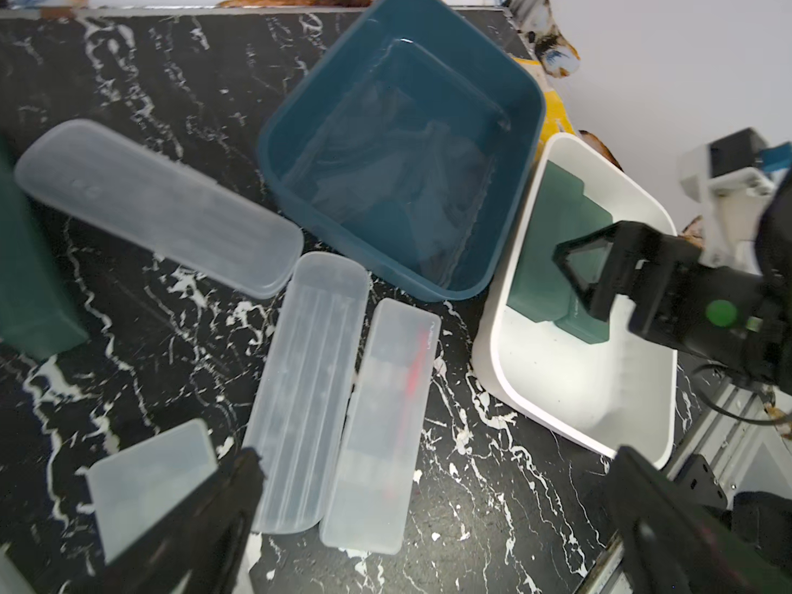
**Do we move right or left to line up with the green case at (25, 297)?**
left

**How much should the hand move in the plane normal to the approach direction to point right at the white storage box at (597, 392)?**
20.2 cm to the right and 26.1 cm down

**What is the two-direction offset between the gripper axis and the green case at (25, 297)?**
25.5 cm to the left and 3.2 cm down

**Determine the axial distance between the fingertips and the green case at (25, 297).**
around 12.8 cm

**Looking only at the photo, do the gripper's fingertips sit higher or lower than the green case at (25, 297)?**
lower

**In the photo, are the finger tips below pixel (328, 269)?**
yes

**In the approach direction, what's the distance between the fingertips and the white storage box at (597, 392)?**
around 28.0 cm

